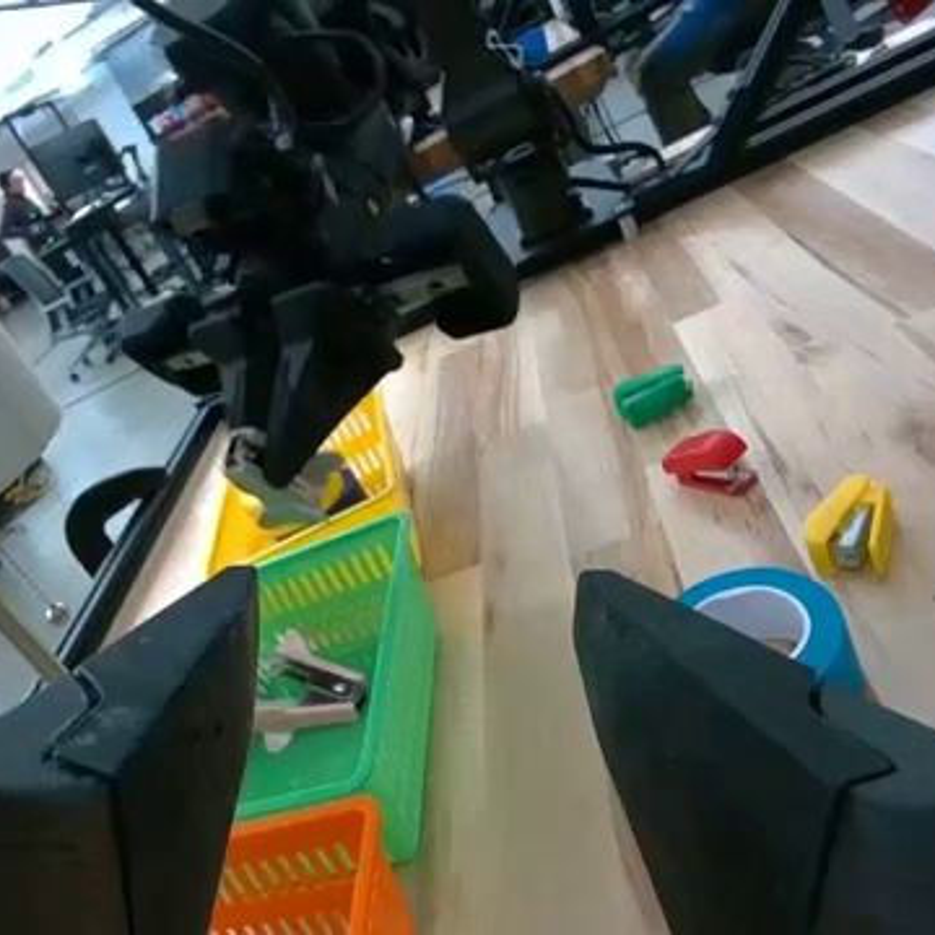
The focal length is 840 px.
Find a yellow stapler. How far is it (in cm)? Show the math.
Location: (850, 520)
Edges: (847, 479), (847, 570)
Apparent size = 570 - 479 = 91 px
True size ≈ 3.5 cm
Depth = focal length × true size / apparent size = 840 × 3.5 / 91 = 32.3 cm
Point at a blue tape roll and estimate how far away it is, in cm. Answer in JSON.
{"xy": [775, 606], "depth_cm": 28.2}
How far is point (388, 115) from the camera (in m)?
0.406
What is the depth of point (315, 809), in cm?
26.3
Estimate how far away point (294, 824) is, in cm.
26.2
